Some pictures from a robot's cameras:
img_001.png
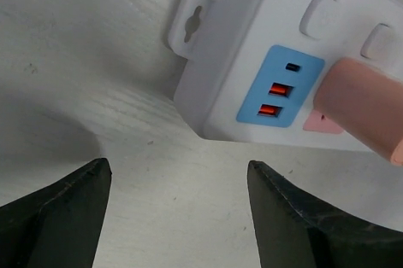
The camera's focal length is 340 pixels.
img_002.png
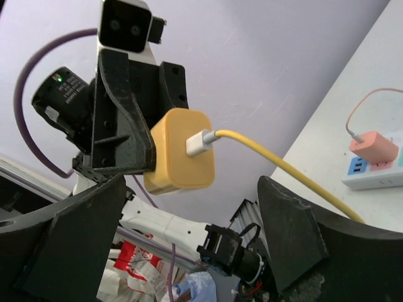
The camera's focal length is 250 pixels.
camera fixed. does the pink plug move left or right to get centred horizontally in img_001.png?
Left.
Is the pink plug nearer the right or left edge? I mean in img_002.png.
Right.
